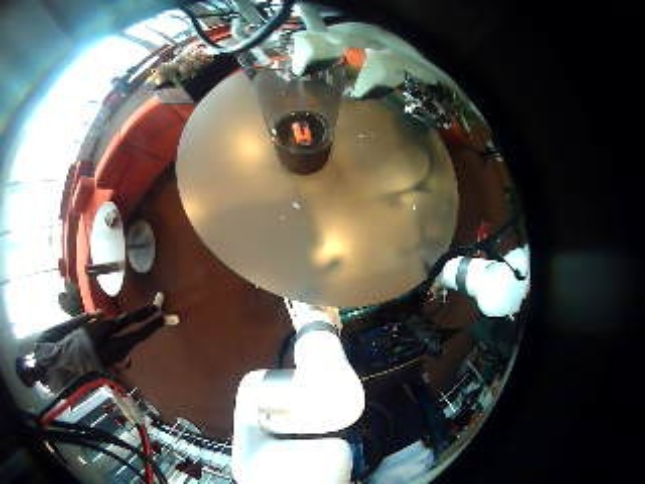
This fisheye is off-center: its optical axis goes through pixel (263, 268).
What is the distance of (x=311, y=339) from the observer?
0.235m

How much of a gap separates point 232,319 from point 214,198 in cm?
114.4

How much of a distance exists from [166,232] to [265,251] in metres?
1.429

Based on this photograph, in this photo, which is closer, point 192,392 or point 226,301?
point 226,301

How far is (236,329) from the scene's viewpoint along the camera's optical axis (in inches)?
51.45

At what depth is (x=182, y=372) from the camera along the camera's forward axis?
5.262ft

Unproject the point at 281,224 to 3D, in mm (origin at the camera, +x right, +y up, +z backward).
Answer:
(44, 100, -334)

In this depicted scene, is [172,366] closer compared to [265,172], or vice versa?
[265,172]

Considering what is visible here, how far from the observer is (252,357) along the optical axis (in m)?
1.320

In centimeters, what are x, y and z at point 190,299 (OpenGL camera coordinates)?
(-69.5, -30.0, -137.5)

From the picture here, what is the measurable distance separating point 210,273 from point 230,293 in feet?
0.828

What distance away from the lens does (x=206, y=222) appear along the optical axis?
374mm

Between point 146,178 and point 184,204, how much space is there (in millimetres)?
1405

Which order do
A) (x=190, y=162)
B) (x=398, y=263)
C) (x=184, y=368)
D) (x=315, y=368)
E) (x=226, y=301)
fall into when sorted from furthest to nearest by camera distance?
(x=184, y=368) → (x=226, y=301) → (x=190, y=162) → (x=398, y=263) → (x=315, y=368)

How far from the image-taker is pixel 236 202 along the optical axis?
34.9 cm

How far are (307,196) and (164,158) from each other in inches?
61.27

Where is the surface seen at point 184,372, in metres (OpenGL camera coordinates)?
(-1.011, -1.355, -1.594)

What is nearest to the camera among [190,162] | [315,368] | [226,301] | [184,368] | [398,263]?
[315,368]

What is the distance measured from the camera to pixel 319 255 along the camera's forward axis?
32.4 centimetres

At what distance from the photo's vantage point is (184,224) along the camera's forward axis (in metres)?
1.288

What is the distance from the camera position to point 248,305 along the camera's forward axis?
124.7 cm

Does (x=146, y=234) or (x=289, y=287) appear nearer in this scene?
(x=289, y=287)

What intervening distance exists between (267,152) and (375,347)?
2.105 feet
